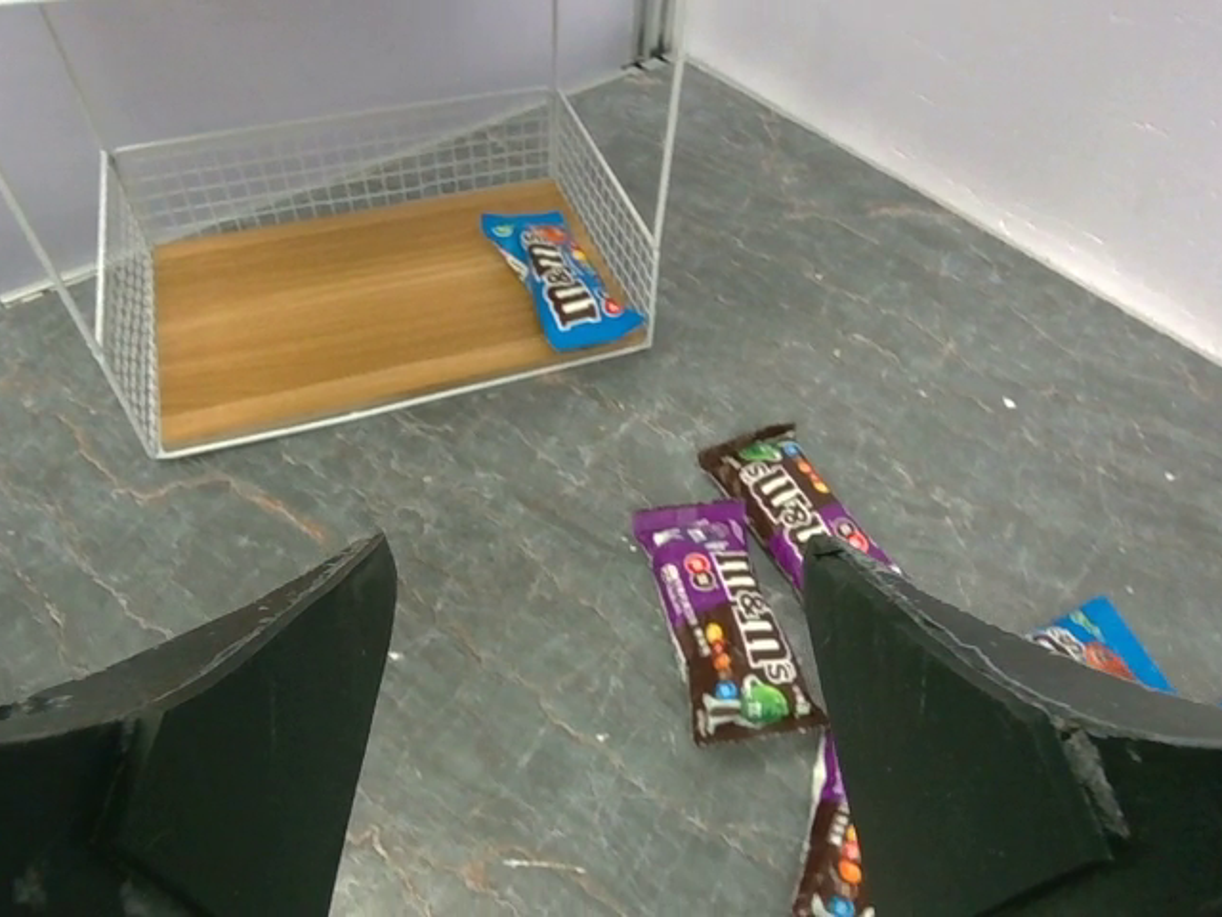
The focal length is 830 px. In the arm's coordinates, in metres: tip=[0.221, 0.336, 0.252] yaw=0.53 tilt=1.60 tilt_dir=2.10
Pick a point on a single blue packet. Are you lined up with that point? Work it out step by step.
Single blue packet: at (564, 277)
Going straight down, the gripper lands at: (572, 896)
Gap right in the image ≈ -0.014 m
Gap up in the image ≈ 0.336 m
Image right, in the arm's axes = (cos(yaw), sin(yaw)) = (cos(0.53), sin(0.53)) = (0.863, 0.506)
Image up, in the arm's axes = (-sin(yaw), cos(yaw)) = (-0.506, 0.863)
Move = gap right * image right + gap up * image up = -0.014 * (0.863, 0.506) + 0.336 * (-0.506, 0.863) = (-0.182, 0.283) m
Goal = tip + move = (0.221, 0.336) + (-0.182, 0.283) = (0.039, 0.619) m
Distance to move = sqrt((-0.182)^2 + 0.283^2) = 0.336 m
Lined up (within 0.02 m)? 0.336 >= 0.02, so no
